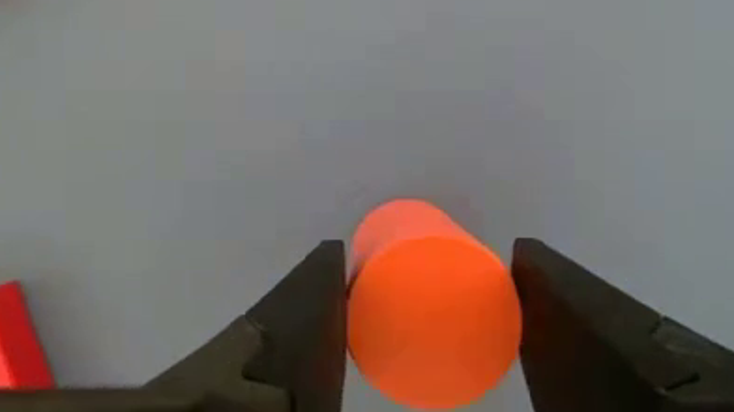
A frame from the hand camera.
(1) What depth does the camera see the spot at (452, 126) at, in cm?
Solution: Approx. 15.4 cm
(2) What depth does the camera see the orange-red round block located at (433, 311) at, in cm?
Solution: Approx. 9.8 cm
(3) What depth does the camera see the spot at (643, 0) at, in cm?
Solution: Approx. 15.0 cm
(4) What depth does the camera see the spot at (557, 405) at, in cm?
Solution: Approx. 8.5 cm
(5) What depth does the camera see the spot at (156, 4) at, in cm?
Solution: Approx. 15.2 cm
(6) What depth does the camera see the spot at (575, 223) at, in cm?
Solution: Approx. 15.5 cm
